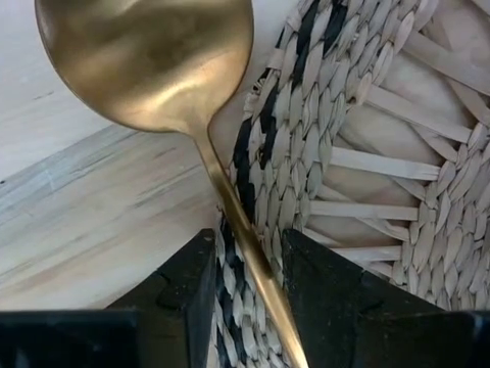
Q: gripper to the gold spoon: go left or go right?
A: left
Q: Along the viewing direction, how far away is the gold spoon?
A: 9 cm
